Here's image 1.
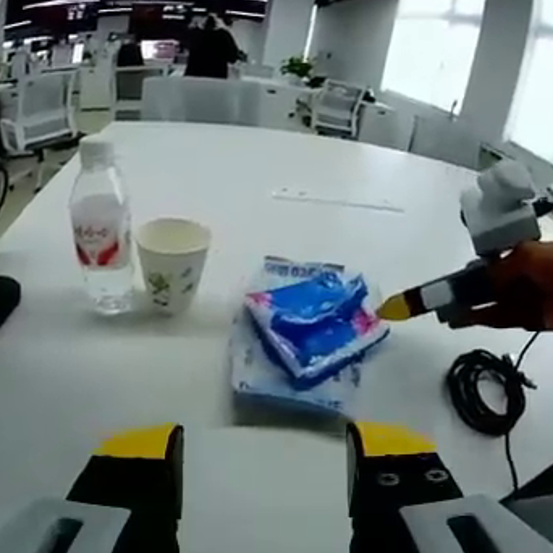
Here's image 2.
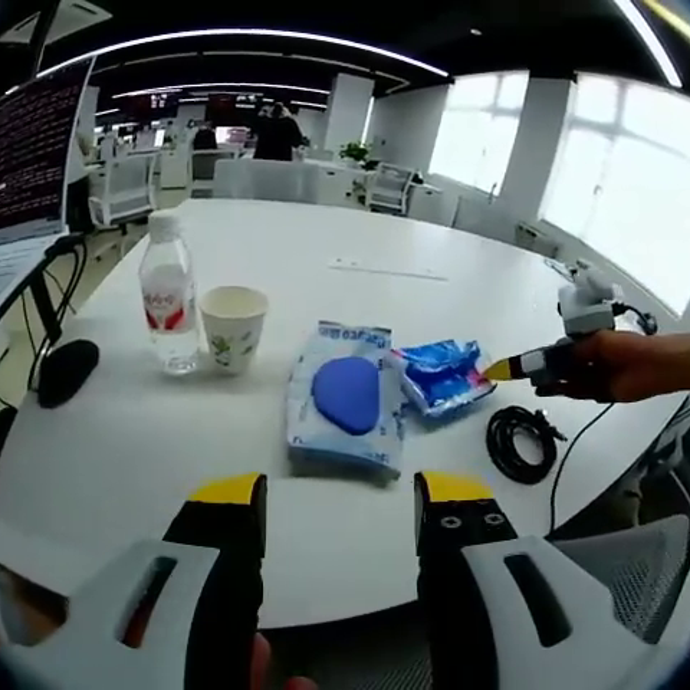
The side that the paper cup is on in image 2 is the left.
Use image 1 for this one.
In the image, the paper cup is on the left.
